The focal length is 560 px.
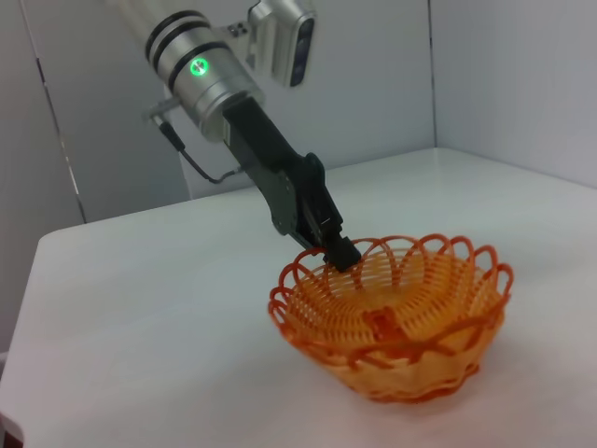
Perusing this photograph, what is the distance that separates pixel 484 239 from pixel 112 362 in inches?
13.51

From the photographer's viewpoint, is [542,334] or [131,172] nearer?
[542,334]

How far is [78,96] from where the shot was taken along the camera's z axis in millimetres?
1023

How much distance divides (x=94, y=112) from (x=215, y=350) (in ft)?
2.501

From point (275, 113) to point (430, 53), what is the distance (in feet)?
0.853

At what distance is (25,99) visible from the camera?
39.60 inches

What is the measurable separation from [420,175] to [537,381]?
0.468 meters

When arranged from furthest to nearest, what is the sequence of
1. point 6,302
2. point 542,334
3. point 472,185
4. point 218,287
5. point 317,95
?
point 6,302
point 317,95
point 472,185
point 218,287
point 542,334

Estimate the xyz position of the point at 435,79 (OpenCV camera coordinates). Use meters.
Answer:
(0.203, -0.226, 0.882)

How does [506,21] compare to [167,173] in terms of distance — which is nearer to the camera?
[506,21]

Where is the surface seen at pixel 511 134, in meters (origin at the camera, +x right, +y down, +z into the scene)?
(0.269, -0.118, 0.739)

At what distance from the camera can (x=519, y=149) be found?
0.731 m

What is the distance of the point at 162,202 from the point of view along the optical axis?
3.676ft

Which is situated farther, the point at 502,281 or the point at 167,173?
the point at 167,173

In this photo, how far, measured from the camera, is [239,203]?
762 millimetres

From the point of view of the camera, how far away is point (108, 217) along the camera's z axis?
1.099 m

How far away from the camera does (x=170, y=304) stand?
19.43 inches

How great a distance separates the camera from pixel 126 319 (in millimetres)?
477

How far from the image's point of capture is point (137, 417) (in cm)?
34.9

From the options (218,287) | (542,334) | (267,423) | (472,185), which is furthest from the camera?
(472,185)

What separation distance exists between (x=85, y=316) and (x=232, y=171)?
37.7cm

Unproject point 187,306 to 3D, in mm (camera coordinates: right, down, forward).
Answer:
(-101, 70, 485)

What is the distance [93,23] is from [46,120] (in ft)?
0.631
